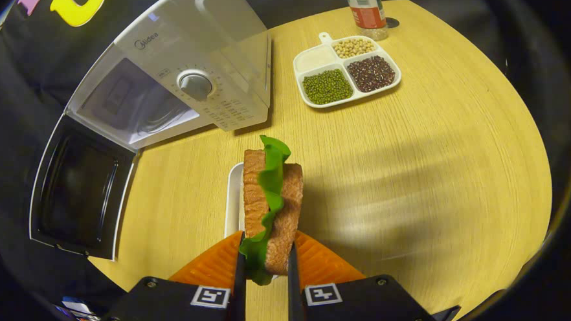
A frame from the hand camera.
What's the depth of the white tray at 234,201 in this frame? Approx. 24.4 cm
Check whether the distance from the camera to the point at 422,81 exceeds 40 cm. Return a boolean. False
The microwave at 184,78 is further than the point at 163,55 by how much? Approx. 3.5 cm
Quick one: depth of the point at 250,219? Approx. 12.1 cm
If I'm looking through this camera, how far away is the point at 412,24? Approx. 27.1 cm
